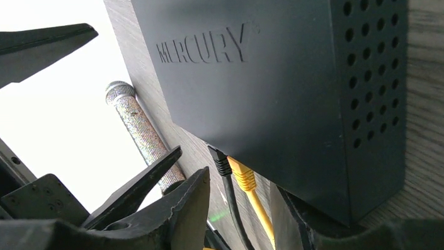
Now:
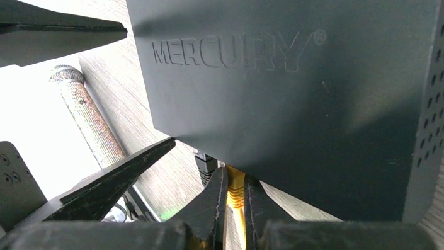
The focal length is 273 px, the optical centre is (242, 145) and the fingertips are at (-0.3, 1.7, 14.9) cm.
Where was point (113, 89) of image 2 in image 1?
[156, 99]
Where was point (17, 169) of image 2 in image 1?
[59, 196]
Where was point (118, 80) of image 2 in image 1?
[158, 90]
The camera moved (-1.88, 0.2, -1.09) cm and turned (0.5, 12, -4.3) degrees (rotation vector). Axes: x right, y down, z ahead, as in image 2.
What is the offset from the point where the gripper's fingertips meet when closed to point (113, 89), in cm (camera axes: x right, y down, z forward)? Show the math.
In image 1: (156, 99)
Lens distortion: small
With the camera's turn undone = (156, 99) rotated by (-0.5, -12, 4.3) degrees = (92, 88)
Disparity in x = 92 − 113 = -21 px
Pixels from centre = 92 − 242 = -150 px
Depth = (focal length × move right − pixels from centre × move ahead) ÷ disparity = (273 × (-1.88) − (-150) × (-1.09)) ÷ (-21) = (-513.24 − 163.5) ÷ (-21) = -676.74 ÷ (-21) = 32.2 cm
Right of the camera ≈ -15.4 cm
Down from the camera ≈ -6.7 cm
Offset = (right, down, depth) − fingertips = (-15.4, -6.7, 32.2) − (-0.3, 1.7, 14.9) = (-15.1, -8.4, 17.3) cm
Would the fingertips close on that exact spot? no
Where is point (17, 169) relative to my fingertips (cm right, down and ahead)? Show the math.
In image 1: (59, 196)
Lens distortion: small
With the camera's turn undone = (59, 196) rotated by (-0.5, -12, 4.3) degrees = (-44, 190)
Disparity in x = -44 − 17 = -61 px
Pixels from centre = -44 − 242 = -286 px
Depth = (focal length × move right − pixels from centre × move ahead) ÷ disparity = (273 × (-1.88) − (-286) × (-1.09)) ÷ (-61) = (-513.24 − 311.74) ÷ (-61) = -824.98 ÷ (-61) = 13.5 cm
Right of the camera ≈ -11.3 cm
Down from the camera ≈ 1.2 cm
Offset = (right, down, depth) − fingertips = (-11.3, 1.2, 13.5) − (-0.3, 1.7, 14.9) = (-11.0, -0.5, -1.4) cm
Would the fingertips close on that exact spot? no
